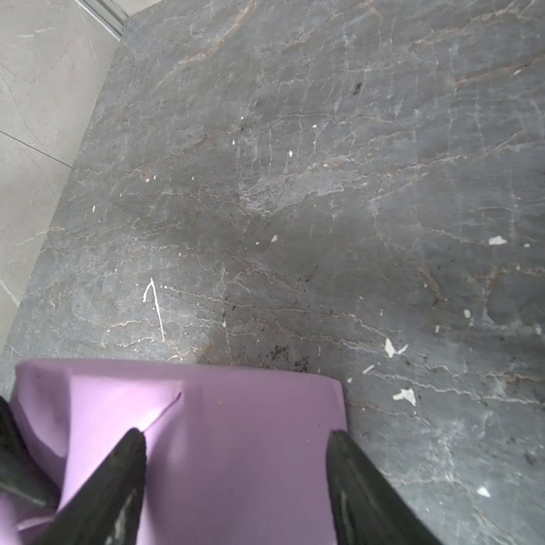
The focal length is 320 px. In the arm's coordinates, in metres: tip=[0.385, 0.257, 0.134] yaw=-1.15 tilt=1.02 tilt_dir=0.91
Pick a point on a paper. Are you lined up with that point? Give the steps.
Paper: at (234, 409)
Where the gripper would land if lowered straight down: (305, 430)
Error right in the image: about -0.009 m
Error up in the image: about 0.009 m
Image right, in the arm's axes = (cos(yaw), sin(yaw)) = (cos(-1.15), sin(-1.15)) = (0.408, -0.913)
Image up, in the arm's axes = (-sin(yaw), cos(yaw)) = (0.913, 0.408)
Move = error right * image right + error up * image up = -0.009 * (0.408, -0.913) + 0.009 * (0.913, 0.408) = (0.005, 0.012) m
Target = tip + move = (0.385, 0.257) + (0.005, 0.012) = (0.390, 0.269) m
Distance to move = sqrt(0.005^2 + 0.012^2) = 0.013 m
Lined up (within 0.02 m)? 0.013 < 0.02, so yes
